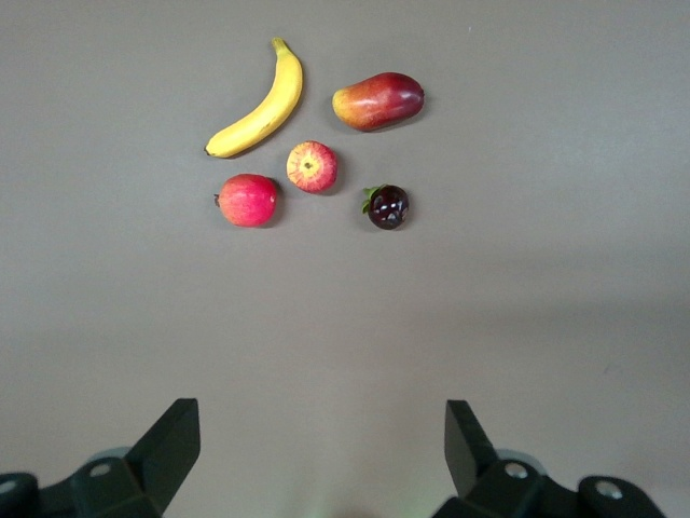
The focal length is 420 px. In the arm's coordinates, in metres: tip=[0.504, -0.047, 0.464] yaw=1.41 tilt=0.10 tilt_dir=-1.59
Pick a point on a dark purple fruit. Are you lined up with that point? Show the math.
Dark purple fruit: pixel (386, 204)
Spot straight below the gripper: (371, 272)
Gap right in the picture ~ 0.023 m
Gap up in the picture ~ 0.099 m
Picture right, in the arm's axes = (cos(yaw), sin(yaw)) = (cos(1.41), sin(1.41)) = (0.160, 0.987)
Picture up, in the arm's axes = (-sin(yaw), cos(yaw)) = (-0.987, 0.160)
Move = gap right * picture right + gap up * picture up = 0.023 * (0.160, 0.987) + 0.099 * (-0.987, 0.160) = (-0.094, 0.039) m
Goal = tip + move = (0.504, -0.047) + (-0.094, 0.039) = (0.410, -0.008) m
Length of the move = sqrt((-0.094)**2 + 0.039**2) = 0.102 m
Lined up (within 0.02 m)? 0.102 >= 0.02, so no
